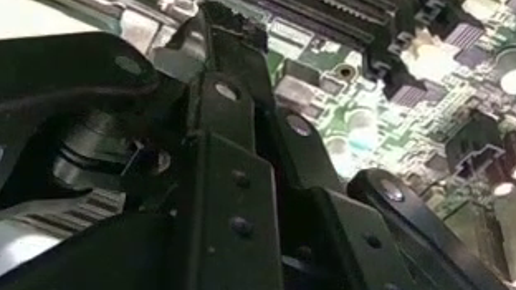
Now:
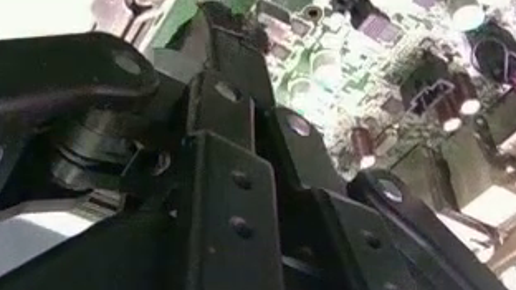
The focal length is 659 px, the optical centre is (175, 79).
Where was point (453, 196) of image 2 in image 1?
[506, 264]
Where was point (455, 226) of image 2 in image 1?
out of view
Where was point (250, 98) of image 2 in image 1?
on the gripper
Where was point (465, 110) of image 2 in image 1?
out of view
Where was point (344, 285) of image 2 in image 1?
on the gripper
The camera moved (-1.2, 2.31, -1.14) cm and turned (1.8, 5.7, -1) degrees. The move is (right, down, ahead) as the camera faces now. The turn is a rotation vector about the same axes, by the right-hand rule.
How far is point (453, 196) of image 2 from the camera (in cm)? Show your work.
In image 1: (506, 264)
Lens distortion: small
With the camera's turn undone = (506, 264) rotated by (-1.8, -5.7, 1) degrees = (427, 283)
Parallax in y = 283 − 196 = 87 px
Pixels from centre = 283 − 79 = 204 px
Depth = (focal length × move down − pixels from centre × move ahead) / parallax = (659 × 2.31 − 204 × (-1.14)) / 87 = (1522.29 − (-232.56)) / 87 = 1754.85 / 87 = 20.2 cm
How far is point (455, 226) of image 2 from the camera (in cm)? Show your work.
In image 1: out of view, so can't triangulate
Depth ≈ 19.7 cm
